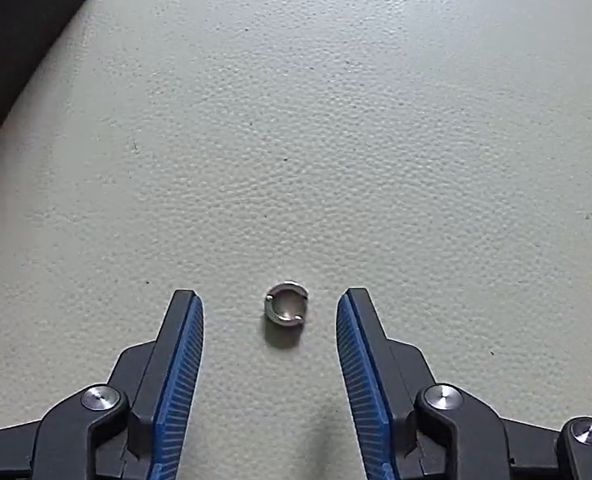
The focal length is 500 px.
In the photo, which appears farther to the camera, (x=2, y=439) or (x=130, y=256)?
(x=130, y=256)

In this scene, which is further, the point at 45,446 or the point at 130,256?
the point at 130,256

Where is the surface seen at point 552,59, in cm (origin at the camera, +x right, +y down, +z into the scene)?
(10.9, -7.1, 17.7)

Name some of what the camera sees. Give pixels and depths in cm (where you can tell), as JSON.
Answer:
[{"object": "small silver open ring", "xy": [285, 305]}, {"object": "white table", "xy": [418, 109], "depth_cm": 16.9}]

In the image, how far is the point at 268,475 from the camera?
0.129 meters

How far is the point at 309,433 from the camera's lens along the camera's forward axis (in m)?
0.133

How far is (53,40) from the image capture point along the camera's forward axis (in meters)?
0.177

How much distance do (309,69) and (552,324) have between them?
123mm

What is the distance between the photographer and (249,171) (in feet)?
0.525

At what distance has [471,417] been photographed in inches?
3.04

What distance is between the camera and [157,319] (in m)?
0.144

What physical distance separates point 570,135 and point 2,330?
8.35 inches

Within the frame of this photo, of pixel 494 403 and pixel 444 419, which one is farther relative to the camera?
pixel 494 403

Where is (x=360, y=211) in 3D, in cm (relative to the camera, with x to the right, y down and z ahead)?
(2.0, -0.9, 15.6)

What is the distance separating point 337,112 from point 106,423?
128mm

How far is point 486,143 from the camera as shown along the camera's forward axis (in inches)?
6.47

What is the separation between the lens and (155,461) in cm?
7.5

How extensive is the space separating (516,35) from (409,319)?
128mm
